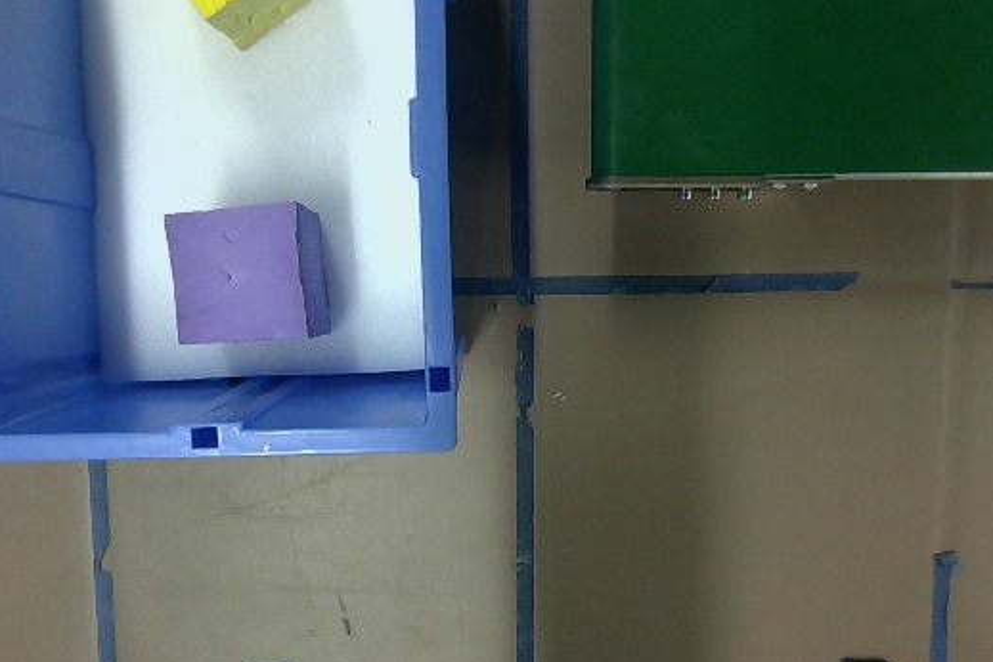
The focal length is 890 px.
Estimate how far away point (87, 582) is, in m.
0.501
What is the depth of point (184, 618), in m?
0.503
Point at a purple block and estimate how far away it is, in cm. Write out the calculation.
Pixel: (249, 261)
Edges: (174, 282), (323, 267)
Size in the image = √((323 - 174)² + (282 - 267)²) = 150 px
Real size ≈ 6.7 cm
Depth = focal length · real size / size in the image = 890 · 6.7 / 150 = 39.8 cm
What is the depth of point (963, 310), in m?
0.482
